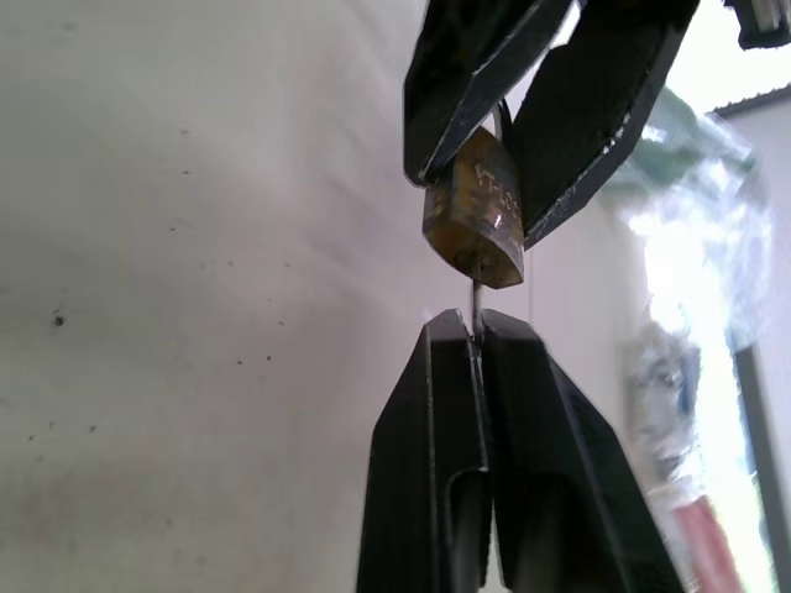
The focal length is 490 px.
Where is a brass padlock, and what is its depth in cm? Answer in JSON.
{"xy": [473, 206], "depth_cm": 8.4}
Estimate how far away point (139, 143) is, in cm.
11.2
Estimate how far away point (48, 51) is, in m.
0.099
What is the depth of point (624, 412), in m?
0.376
